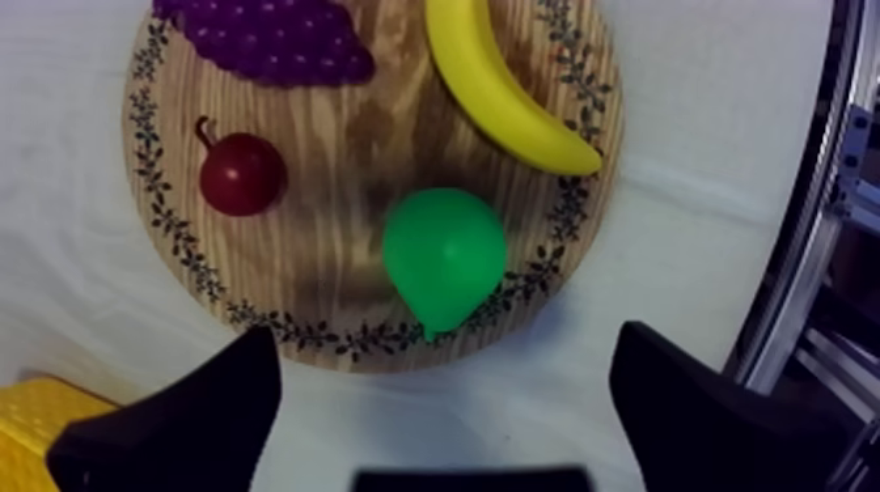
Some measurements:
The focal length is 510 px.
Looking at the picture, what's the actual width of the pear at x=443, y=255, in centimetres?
6.8 centimetres
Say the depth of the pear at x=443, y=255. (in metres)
0.264 metres
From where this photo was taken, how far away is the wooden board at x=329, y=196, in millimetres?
320 millimetres
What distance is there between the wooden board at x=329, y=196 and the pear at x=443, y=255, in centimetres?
9.9 centimetres
